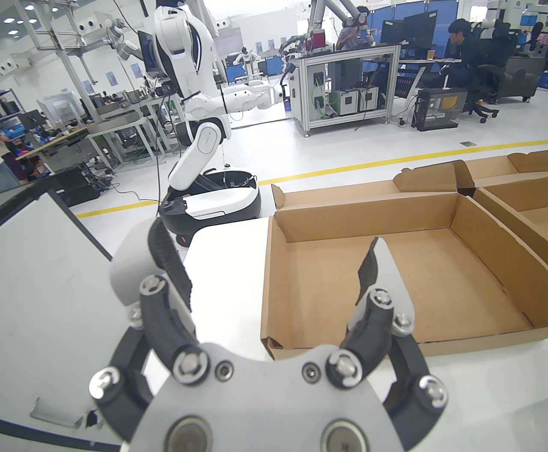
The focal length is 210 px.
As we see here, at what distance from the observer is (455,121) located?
2.506m

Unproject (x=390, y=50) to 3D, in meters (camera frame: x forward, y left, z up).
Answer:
(2.295, -1.487, 2.153)

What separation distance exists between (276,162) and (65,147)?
3199 millimetres

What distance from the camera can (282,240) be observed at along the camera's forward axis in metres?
0.361

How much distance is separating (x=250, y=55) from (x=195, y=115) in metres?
4.653

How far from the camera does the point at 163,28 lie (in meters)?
0.776

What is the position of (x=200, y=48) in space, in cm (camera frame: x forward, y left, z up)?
(92.7, 31.7, 86.0)

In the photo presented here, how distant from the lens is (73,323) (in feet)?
1.256

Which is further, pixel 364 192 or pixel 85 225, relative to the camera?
pixel 85 225

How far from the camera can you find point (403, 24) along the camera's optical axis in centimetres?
223.5

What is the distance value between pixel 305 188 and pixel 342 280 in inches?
66.34

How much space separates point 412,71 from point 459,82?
58.8 cm

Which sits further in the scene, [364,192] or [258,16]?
[258,16]

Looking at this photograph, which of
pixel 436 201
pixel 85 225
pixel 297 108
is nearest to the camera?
pixel 436 201

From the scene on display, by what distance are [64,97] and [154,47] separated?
353.3 centimetres

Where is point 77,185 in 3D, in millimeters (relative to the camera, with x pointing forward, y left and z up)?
(2514, 2456, 566)

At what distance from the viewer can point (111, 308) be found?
0.475 m

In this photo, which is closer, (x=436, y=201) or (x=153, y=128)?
(x=436, y=201)

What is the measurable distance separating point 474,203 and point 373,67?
3988mm

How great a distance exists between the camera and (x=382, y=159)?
2.066 meters

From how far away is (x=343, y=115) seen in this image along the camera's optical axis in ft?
9.200

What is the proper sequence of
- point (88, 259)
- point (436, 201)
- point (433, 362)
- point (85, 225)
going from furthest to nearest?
point (85, 225) → point (88, 259) → point (436, 201) → point (433, 362)

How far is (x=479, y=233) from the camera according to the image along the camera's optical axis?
0.283 metres
